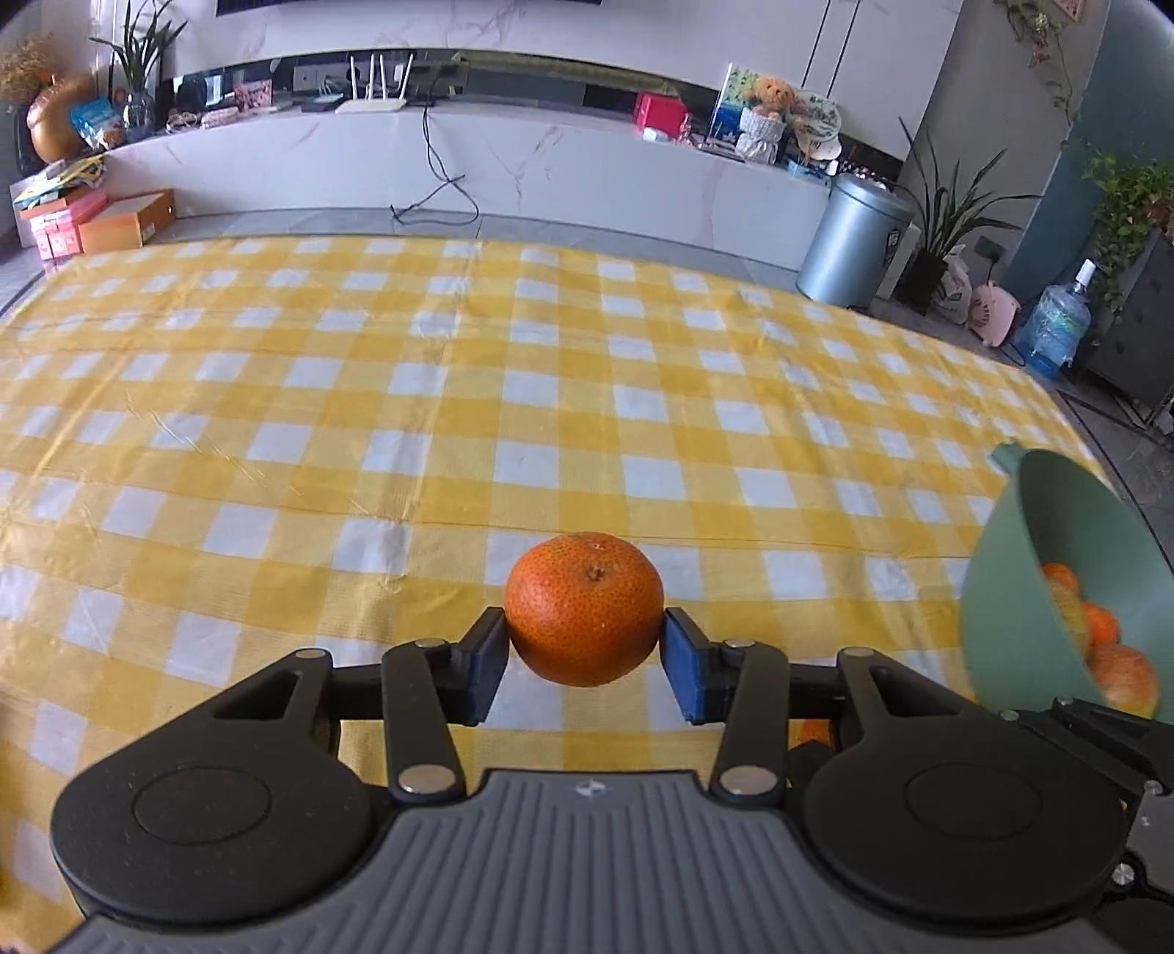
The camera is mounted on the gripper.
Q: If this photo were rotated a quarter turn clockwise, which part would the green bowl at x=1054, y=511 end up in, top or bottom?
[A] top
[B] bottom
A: B
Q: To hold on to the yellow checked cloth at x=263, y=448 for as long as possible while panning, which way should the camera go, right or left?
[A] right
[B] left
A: B
